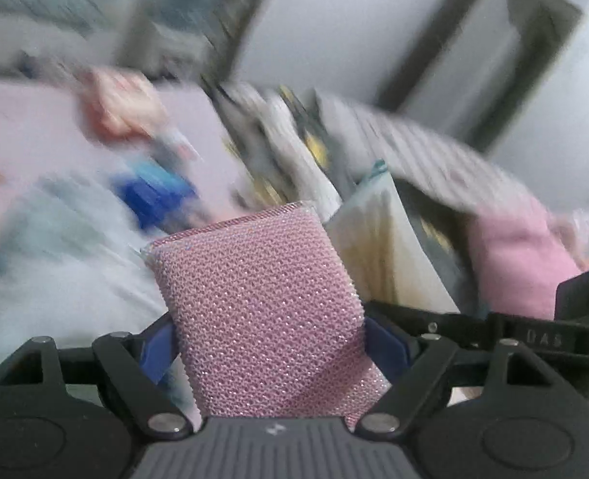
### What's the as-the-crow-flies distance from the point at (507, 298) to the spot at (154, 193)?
Approximately 51 cm

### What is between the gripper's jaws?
a pink textured item

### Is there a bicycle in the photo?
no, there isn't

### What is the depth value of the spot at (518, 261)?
Approximately 53 cm

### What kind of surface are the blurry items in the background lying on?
They are lying on a pale, pinkish surface that looks like a bed.

